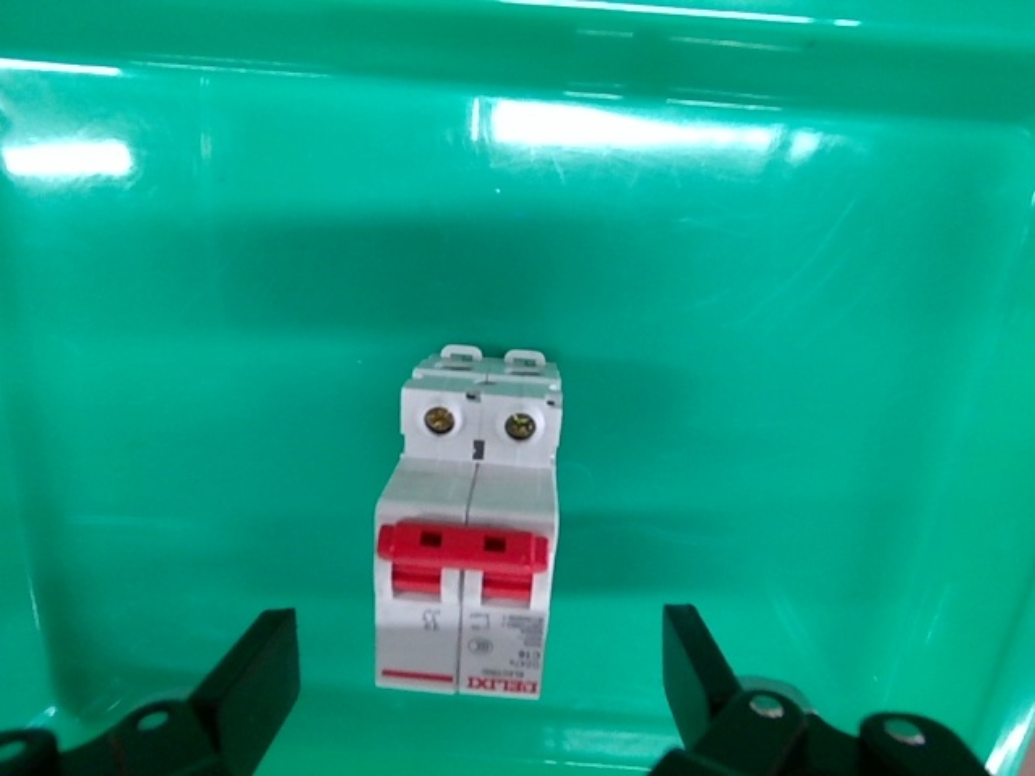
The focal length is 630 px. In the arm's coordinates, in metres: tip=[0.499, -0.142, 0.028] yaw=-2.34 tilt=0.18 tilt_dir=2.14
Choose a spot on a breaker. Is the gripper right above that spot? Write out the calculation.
Breaker: at (464, 521)
Going straight down, the gripper lands at: (480, 618)
Error right in the image ≈ 0.000 m
Error up in the image ≈ 0.042 m
Image right, in the arm's axes = (cos(yaw), sin(yaw)) = (cos(-2.34), sin(-2.34)) = (-0.696, -0.718)
Image up, in the arm's axes = (-sin(yaw), cos(yaw)) = (0.718, -0.696)
Move = error right × image right + error up × image up = 0.000 × (-0.696, -0.718) + 0.042 × (0.718, -0.696) = (0.030, -0.029) m
New position = tip + move = (0.499, -0.142) + (0.030, -0.029) = (0.529, -0.171) m
Distance to move = √(0.030² + (-0.029)²) = 0.042 m
Lined up (within 0.02 m)? 0.042 ≥ 0.02, so no
